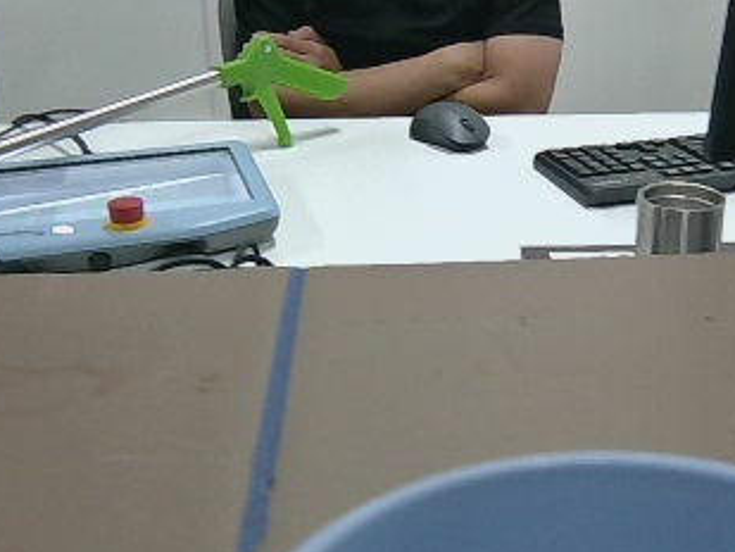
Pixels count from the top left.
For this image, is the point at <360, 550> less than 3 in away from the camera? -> No.
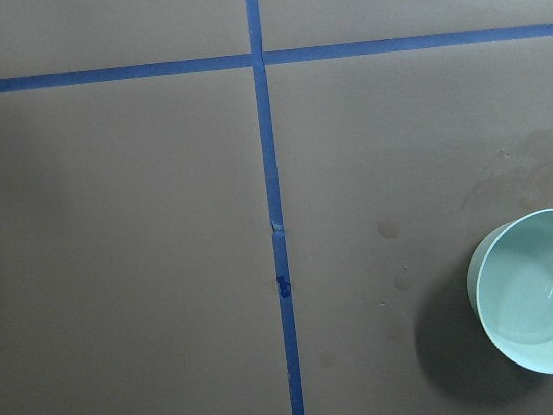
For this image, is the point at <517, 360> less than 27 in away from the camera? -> Yes.
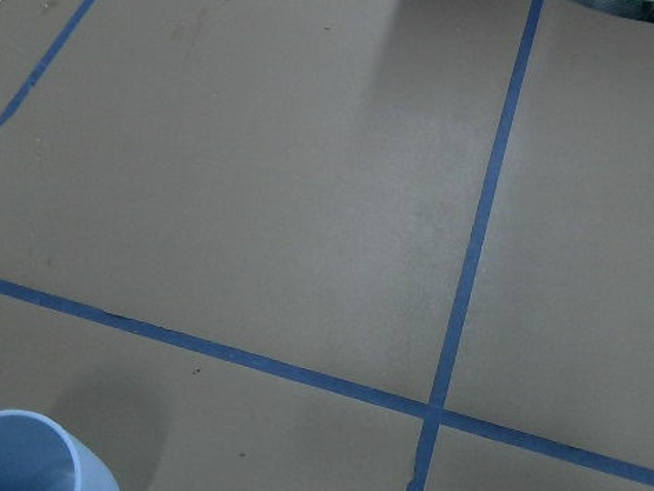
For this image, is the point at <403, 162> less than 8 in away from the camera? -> No.
